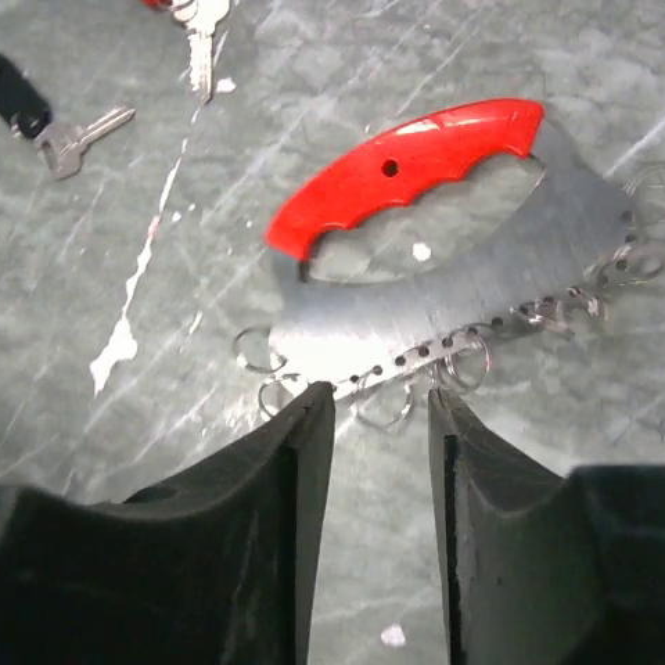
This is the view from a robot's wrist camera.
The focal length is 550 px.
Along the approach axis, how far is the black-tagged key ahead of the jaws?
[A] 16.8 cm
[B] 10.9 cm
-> [A] 16.8 cm
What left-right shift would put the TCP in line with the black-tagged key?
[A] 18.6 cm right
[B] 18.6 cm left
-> [B] 18.6 cm left
